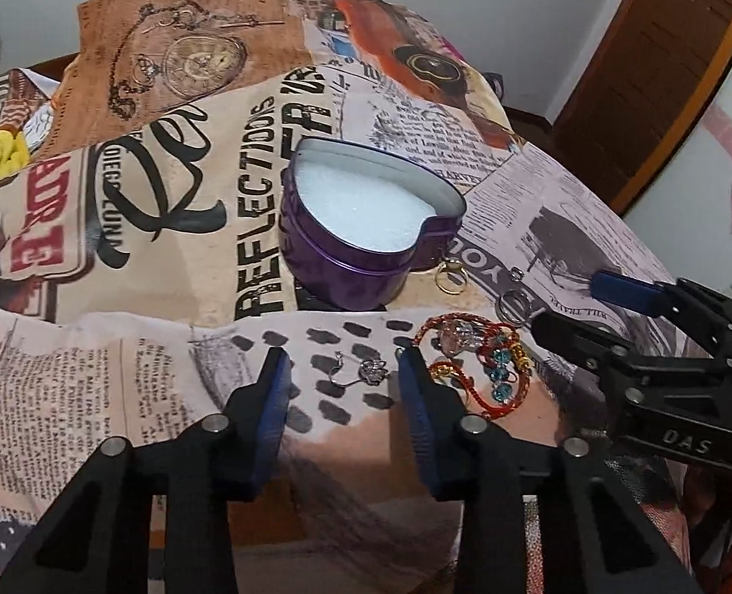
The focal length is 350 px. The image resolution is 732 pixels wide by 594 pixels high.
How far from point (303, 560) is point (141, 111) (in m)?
0.494

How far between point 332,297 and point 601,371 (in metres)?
0.119

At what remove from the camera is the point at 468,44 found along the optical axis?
132.9 centimetres

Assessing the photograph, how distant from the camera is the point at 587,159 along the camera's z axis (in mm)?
1630

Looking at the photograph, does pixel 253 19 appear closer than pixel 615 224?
No

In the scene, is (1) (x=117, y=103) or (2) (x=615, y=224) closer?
(2) (x=615, y=224)

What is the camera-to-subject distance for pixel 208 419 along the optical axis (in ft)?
0.256

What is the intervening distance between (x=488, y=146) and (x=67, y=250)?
0.357 m

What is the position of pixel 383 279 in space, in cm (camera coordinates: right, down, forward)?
(0.8, -0.7, 14.8)

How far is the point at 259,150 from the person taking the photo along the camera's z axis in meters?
0.212

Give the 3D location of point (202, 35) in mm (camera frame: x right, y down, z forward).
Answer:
(-244, -392, 376)

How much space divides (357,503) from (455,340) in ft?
0.292

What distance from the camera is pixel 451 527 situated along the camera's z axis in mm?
90

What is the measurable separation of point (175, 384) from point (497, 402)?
126 millimetres

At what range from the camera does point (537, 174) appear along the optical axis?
0.995ft

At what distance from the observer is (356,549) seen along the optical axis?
0.285 ft

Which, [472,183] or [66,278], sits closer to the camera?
[66,278]

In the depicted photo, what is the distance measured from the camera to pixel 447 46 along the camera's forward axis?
615mm

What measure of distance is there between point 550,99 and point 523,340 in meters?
2.315

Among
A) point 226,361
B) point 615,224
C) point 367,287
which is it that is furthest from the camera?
point 615,224

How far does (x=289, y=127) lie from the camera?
22.8cm

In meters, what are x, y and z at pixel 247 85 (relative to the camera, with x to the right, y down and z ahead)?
(-0.152, -0.273, 0.375)

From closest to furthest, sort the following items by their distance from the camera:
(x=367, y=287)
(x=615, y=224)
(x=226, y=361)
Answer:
(x=226, y=361) < (x=367, y=287) < (x=615, y=224)
